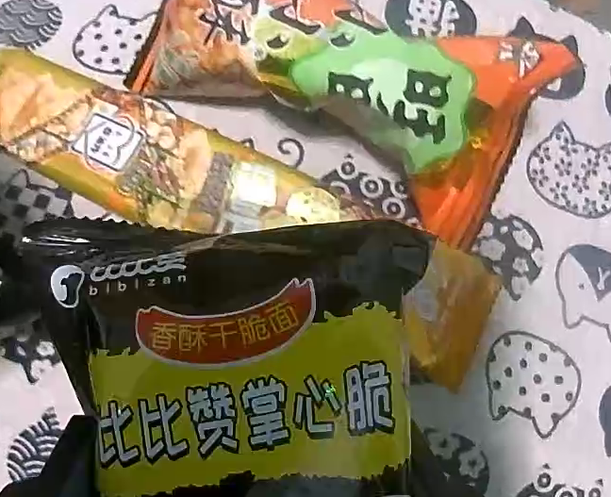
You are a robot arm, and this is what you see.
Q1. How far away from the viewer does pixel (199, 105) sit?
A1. 23cm

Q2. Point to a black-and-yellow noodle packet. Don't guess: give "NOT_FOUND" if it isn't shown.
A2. (248, 432)

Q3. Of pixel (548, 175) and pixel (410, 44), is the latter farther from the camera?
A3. no

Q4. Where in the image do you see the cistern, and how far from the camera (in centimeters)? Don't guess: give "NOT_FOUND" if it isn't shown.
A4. NOT_FOUND

